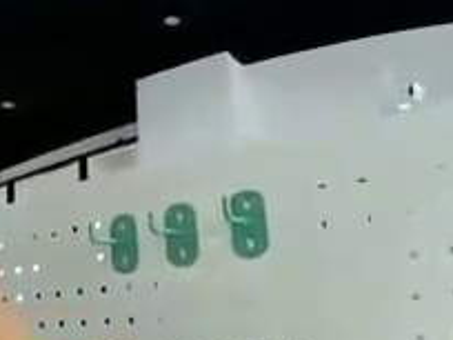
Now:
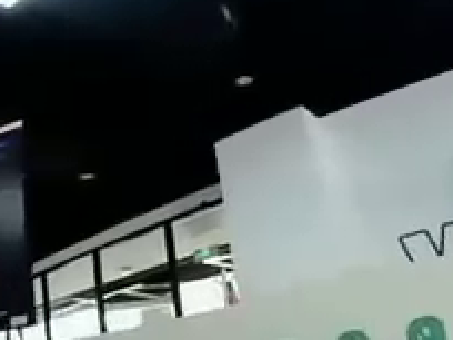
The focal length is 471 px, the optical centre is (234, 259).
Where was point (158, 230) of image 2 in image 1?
[74, 164]
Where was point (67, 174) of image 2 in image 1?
out of view
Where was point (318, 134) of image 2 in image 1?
[240, 82]
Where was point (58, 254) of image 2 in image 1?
out of view
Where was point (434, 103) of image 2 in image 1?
[359, 63]
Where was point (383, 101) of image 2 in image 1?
[308, 55]
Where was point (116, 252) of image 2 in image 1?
[30, 184]
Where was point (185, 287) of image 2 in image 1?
hidden
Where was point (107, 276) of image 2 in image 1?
hidden
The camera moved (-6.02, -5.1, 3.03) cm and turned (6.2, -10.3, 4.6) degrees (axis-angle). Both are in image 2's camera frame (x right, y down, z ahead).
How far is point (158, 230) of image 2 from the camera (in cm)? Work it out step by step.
Same point in image 1: (74, 164)
Lens distortion: too large to triangulate
Depth ≈ 443.1 cm
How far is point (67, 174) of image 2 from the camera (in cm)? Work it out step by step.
Same point in image 1: out of view, so can't triangulate
Depth ≈ 357.7 cm
